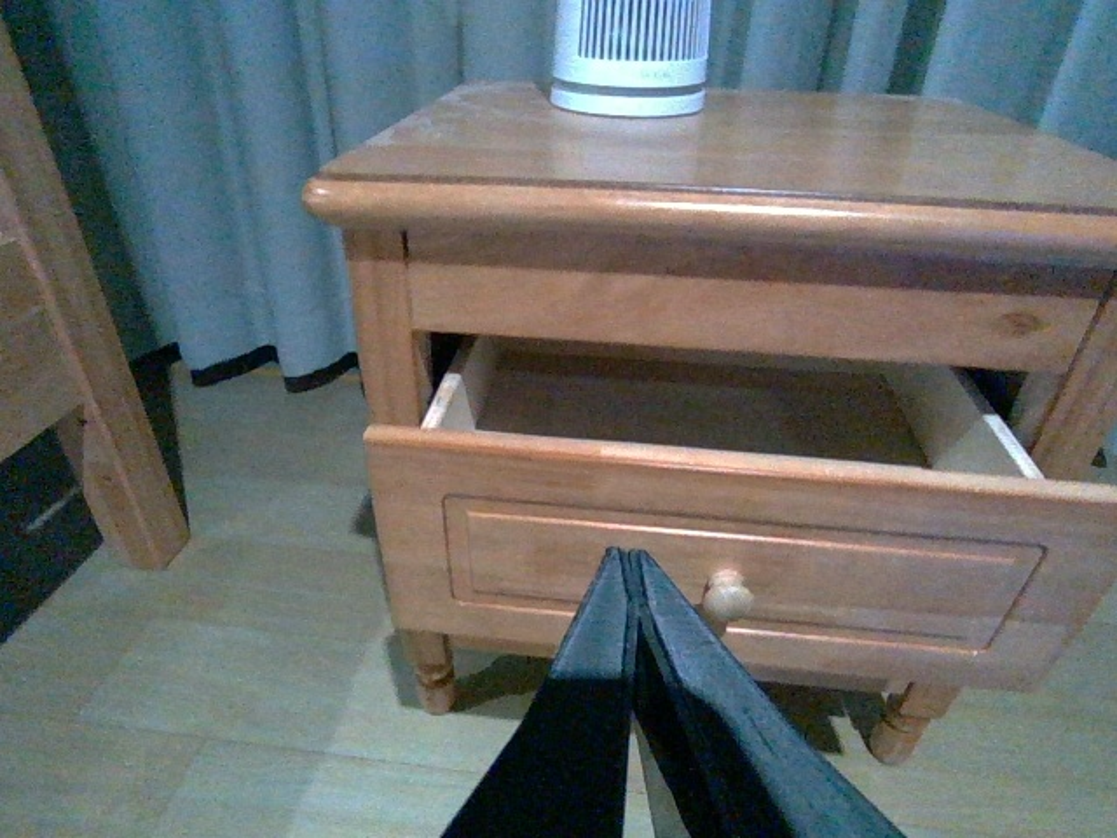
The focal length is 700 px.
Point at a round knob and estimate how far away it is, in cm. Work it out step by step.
Position in the image: (728, 599)
Edge pixels: (712, 577), (737, 619)
Size in the image = √((737 - 712)² + (619 - 577)²) = 49 px
Real size ≈ 2.3 cm
Depth = focal length · real size / size in the image = 700 · 2.3 / 49 = 32.9 cm
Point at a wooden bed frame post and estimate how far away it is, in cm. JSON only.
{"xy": [79, 386], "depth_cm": 62.7}
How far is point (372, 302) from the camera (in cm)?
40.3
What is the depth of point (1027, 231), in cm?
33.0
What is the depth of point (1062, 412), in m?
0.394
